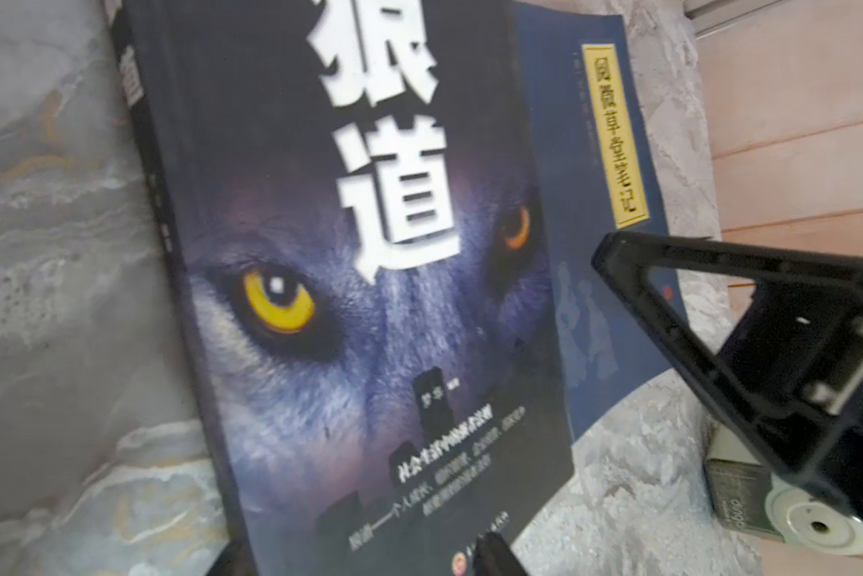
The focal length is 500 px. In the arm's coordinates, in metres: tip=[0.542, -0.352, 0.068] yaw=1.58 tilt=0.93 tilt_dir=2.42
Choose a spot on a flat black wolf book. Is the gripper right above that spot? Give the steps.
Flat black wolf book: pixel (357, 283)
Spot straight below the gripper: (277, 521)
Offset right in the image ≈ 0.021 m
Offset up in the image ≈ 0.055 m
Image right, in the arm's axes = (cos(yaw), sin(yaw)) = (cos(1.58), sin(1.58)) = (-0.009, 1.000)
Image up, in the arm's axes = (-sin(yaw), cos(yaw)) = (-1.000, -0.009)
Move = offset right × image right + offset up × image up = 0.021 × (-0.009, 1.000) + 0.055 × (-1.000, -0.009) = (-0.055, 0.021) m
Goal = tip + move = (0.542, -0.352) + (-0.055, 0.021) = (0.487, -0.331) m
Distance to move = √((-0.055)² + 0.021²) = 0.059 m
Lined up (within 0.02 m)? 0.059 ≥ 0.02, so no
